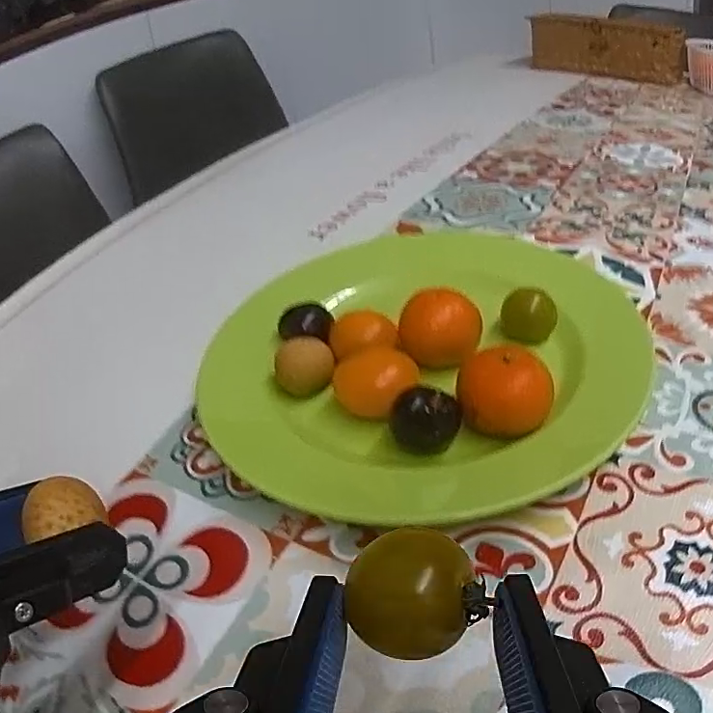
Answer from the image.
If someone behind the camera can't find the tan fruit seen at column 62, row 506, should I say check to the right or left of the green tomato seen at column 411, row 606?
Left.
To line the green tomato seen at column 411, row 606 up horizontally with the tan fruit seen at column 62, row 506 in the image, which way should it not slide, left or right?
Right.
